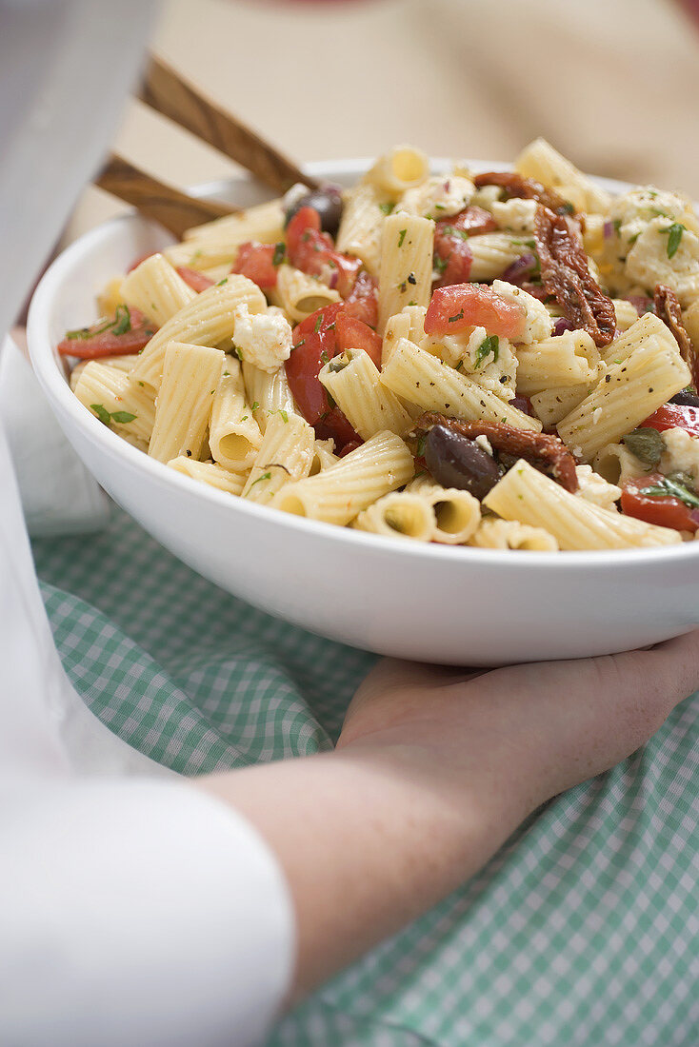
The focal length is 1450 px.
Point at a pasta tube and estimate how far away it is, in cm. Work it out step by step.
Location: (569, 513)
Endpoints: (493, 488), (676, 543)
Size in the image = √((676 - 493)² + (543 - 488)²) = 191 px
Physical size ≈ 5.2 cm
Depth = focal length · physical size / size in the image = 1450 · 5.2 / 191 = 39.5 cm
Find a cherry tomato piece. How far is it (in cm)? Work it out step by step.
Location: (472, 311)
Endpoints: (428, 306), (525, 316)
Size in the image = √((525 - 428)² + (316 - 306)²) = 98 px
Physical size ≈ 2.9 cm
Depth = focal length · physical size / size in the image = 1450 · 2.9 / 98 = 42.9 cm
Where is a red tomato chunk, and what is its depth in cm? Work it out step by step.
Location: (309, 368)
Endpoints: (316, 310), (323, 439)
Size in the image = √((323 - 316)² + (439 - 310)²) = 129 px
Physical size ≈ 4.0 cm
Depth = focal length · physical size / size in the image = 1450 · 4.0 / 129 = 45.0 cm
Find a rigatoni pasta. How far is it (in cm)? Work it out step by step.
Location: (185, 400)
Endpoints: (169, 461), (199, 345)
Size in the image = √((199 - 169)² + (461 - 345)²) = 120 px
Physical size ≈ 3.6 cm
Depth = focal length · physical size / size in the image = 1450 · 3.6 / 120 = 43.5 cm
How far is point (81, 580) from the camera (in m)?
0.51
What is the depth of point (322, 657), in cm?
48.5
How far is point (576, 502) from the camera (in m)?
0.40
